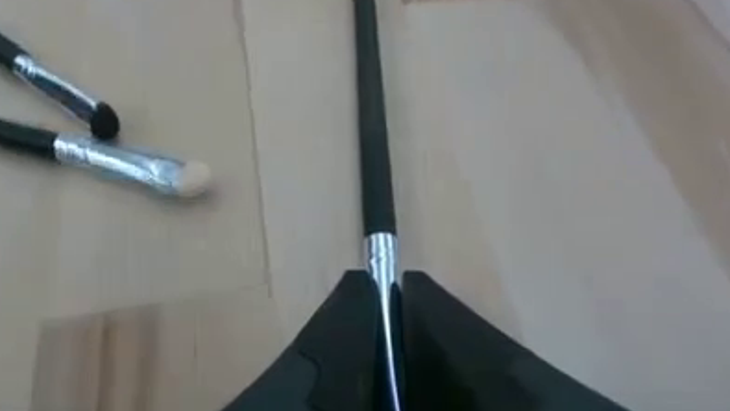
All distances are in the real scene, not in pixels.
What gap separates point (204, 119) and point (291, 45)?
3.3 centimetres

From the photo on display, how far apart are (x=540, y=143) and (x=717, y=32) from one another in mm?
65

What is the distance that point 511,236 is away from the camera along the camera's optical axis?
0.407 ft

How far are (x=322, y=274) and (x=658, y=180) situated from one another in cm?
7.5

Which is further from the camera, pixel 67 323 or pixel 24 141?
pixel 24 141

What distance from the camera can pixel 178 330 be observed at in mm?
112

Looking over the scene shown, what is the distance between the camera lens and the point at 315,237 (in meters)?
0.12

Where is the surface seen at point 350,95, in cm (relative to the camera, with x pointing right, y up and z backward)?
(-0.4, 2.7, -14.6)

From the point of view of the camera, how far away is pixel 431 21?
0.531 ft

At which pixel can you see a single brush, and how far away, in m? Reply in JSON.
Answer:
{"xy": [368, 132], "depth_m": 0.135}

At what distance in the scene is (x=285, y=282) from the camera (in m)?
0.12

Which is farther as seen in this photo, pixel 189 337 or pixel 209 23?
pixel 209 23

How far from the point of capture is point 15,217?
125 millimetres

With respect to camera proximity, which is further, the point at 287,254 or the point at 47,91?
the point at 47,91

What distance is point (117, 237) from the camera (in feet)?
0.40

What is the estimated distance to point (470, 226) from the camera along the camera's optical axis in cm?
12.5

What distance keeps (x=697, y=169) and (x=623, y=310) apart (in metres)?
0.04

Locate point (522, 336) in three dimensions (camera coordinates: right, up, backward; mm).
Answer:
(28, -24, -112)
